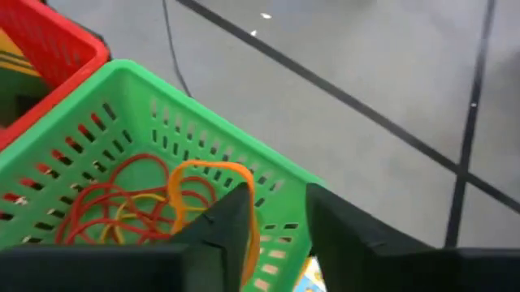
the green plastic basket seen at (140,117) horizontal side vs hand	left
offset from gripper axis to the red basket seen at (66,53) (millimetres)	102 to the left; 54 up
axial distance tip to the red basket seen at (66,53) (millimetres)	37
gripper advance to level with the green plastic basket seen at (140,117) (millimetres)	37
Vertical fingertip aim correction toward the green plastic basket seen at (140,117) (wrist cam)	up
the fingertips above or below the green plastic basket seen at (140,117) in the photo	below
